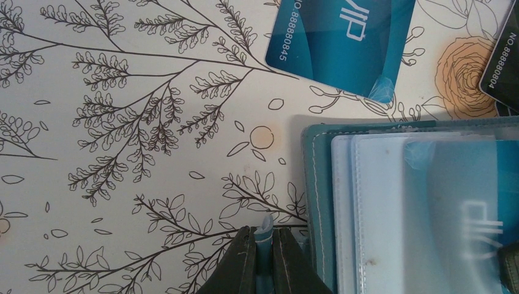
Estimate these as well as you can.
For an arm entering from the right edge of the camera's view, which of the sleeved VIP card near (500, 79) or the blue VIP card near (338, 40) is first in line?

the sleeved VIP card

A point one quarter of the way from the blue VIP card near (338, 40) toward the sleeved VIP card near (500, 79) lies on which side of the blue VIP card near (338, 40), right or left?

right

